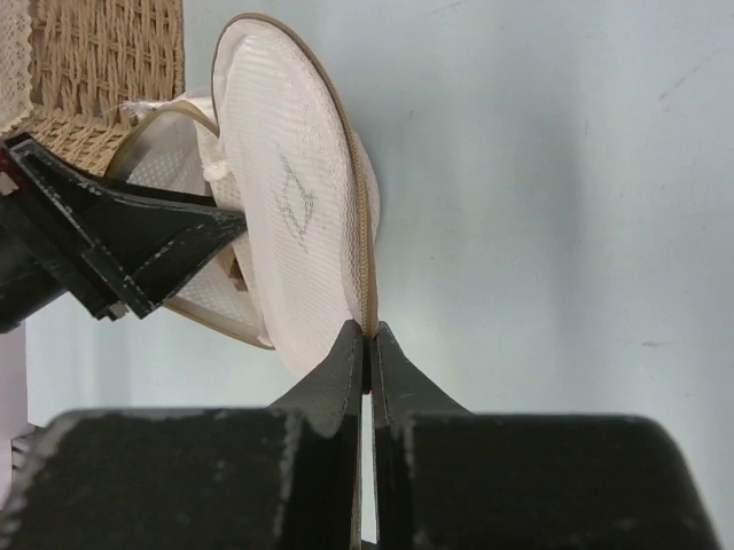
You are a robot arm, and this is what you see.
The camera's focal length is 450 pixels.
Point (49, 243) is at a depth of 22.4 cm.
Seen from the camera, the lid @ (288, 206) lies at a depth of 17.5 cm.
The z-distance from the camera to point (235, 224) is 28.0 cm.
